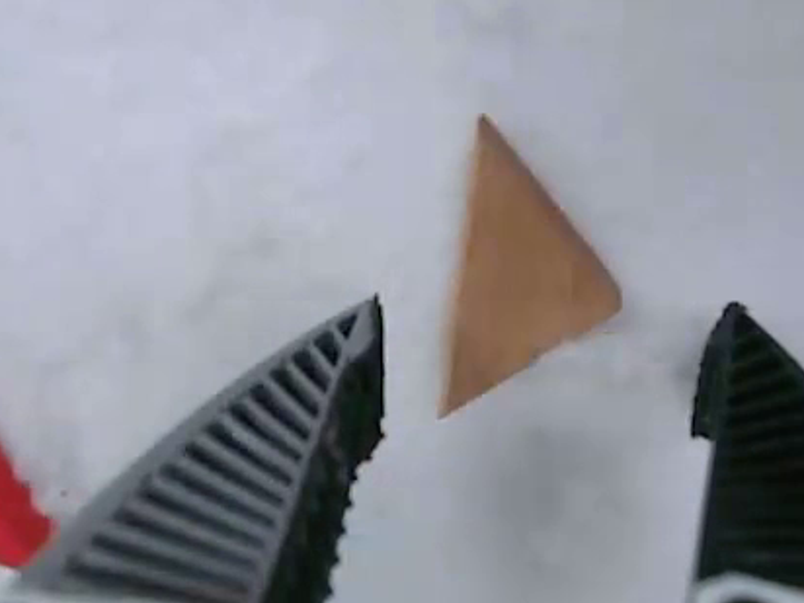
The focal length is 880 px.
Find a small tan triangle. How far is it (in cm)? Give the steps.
Position in the image: (520, 268)
Endpoints: (460, 265), (618, 289)
Size in pixels = √((618 - 460)² + (289 - 265)²) = 160 px
Physical size ≈ 2.4 cm
Depth = focal length × physical size / size in pixels = 880 × 2.4 / 160 = 13.2 cm
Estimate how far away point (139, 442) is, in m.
0.157
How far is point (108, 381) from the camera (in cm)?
15.4
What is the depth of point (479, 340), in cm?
13.9
